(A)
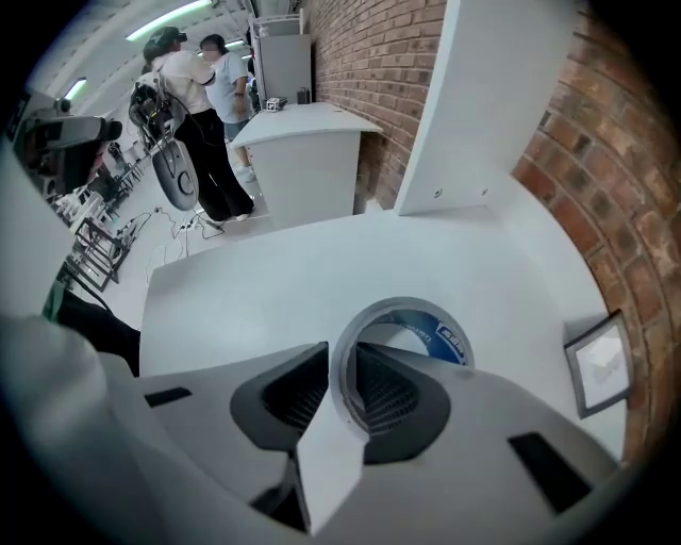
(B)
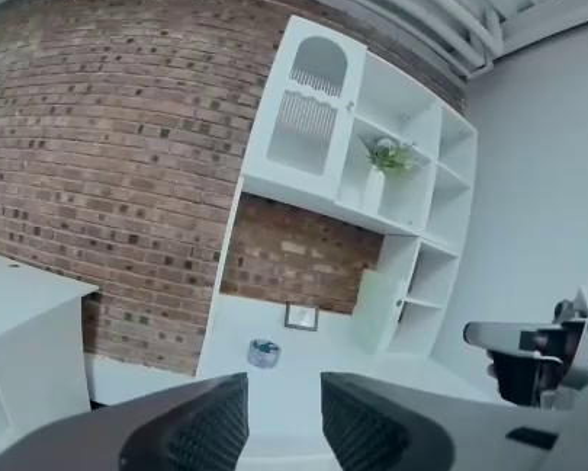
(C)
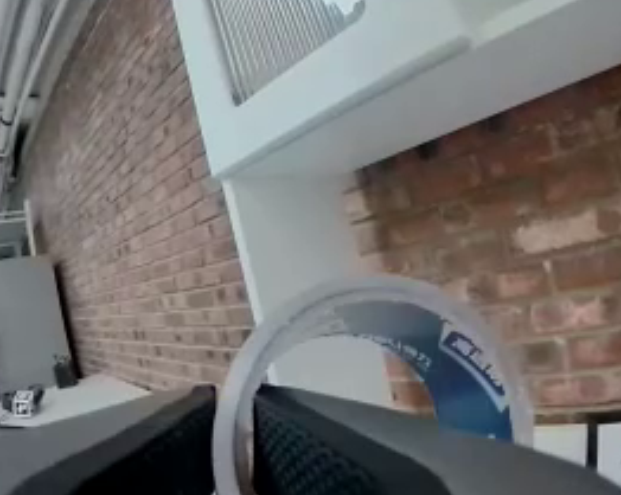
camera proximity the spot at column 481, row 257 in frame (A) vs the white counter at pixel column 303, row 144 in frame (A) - the spot at column 481, row 257 in frame (A)
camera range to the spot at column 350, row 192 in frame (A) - 82.3 centimetres
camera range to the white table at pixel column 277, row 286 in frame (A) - 16.6 centimetres
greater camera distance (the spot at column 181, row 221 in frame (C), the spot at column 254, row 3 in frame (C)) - the spot at column 181, row 221 in frame (C)
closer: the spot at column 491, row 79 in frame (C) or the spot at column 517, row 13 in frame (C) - the spot at column 517, row 13 in frame (C)
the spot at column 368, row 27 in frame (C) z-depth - 26.1 centimetres
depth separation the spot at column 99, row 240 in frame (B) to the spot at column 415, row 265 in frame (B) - 35.3 centimetres
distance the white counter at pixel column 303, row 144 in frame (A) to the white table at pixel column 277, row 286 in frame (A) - 64.8 centimetres
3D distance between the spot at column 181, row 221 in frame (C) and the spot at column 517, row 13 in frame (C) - 100.1 centimetres
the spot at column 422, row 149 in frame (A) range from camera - 14.0 centimetres
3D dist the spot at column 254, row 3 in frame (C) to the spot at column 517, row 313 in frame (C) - 56.4 centimetres
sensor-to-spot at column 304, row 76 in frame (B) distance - 66.8 centimetres
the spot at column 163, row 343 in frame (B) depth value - 85.7 centimetres
